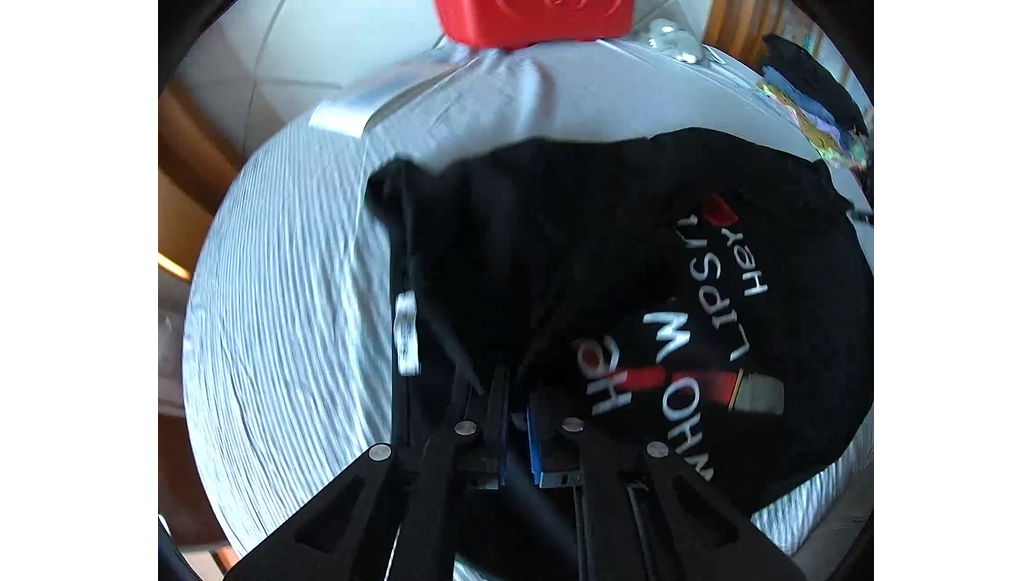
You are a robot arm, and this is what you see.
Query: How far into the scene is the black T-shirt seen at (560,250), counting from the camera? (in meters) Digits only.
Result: 0.151
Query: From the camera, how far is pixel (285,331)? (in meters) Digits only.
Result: 0.183
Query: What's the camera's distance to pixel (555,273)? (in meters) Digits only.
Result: 0.146
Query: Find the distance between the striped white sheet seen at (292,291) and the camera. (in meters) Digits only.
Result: 0.199
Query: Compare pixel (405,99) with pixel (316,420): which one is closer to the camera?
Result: pixel (316,420)
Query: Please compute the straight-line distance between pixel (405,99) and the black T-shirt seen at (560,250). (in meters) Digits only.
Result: 0.395
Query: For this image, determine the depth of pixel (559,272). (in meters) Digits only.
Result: 0.146
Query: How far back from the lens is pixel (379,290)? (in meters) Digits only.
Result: 0.193
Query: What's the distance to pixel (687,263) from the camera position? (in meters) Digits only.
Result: 0.156
